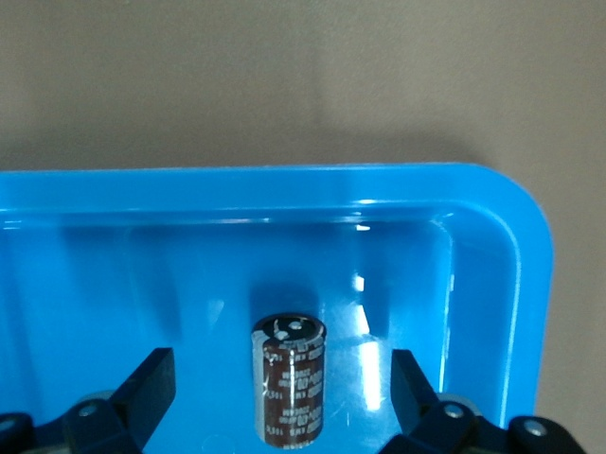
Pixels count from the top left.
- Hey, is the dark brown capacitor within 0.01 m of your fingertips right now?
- no
